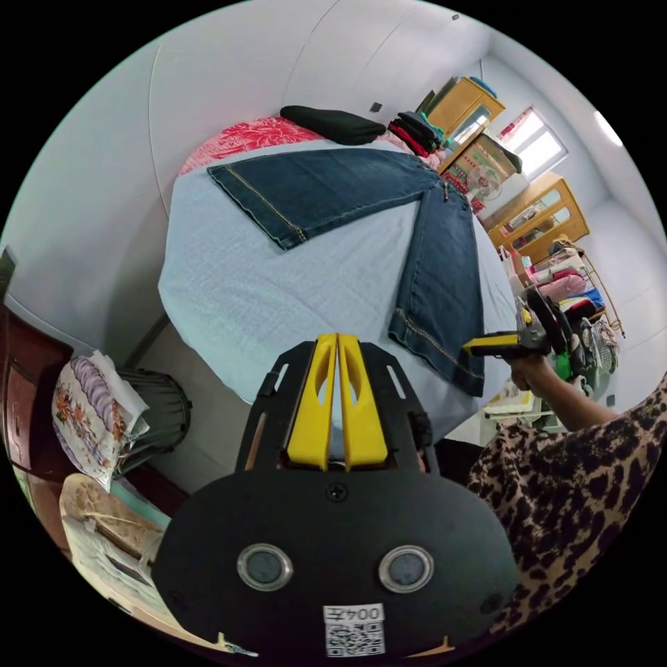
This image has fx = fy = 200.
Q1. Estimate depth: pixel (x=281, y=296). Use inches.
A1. 11.5

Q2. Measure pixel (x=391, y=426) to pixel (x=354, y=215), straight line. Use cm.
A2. 47.5

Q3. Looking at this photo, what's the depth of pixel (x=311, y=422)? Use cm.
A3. 7.3

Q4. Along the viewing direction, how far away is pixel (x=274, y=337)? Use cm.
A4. 26.9

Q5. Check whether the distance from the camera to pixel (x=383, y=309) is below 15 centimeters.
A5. No.

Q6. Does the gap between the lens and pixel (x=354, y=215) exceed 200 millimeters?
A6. Yes.

